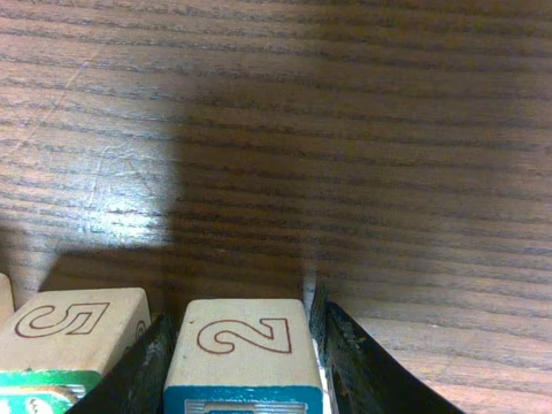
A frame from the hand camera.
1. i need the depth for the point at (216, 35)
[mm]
78 millimetres
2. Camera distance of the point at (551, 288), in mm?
100 millimetres
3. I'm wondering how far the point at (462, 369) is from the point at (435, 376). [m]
0.007 metres
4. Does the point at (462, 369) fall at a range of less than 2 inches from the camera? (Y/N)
N
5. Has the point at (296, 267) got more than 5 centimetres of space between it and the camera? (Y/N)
Y
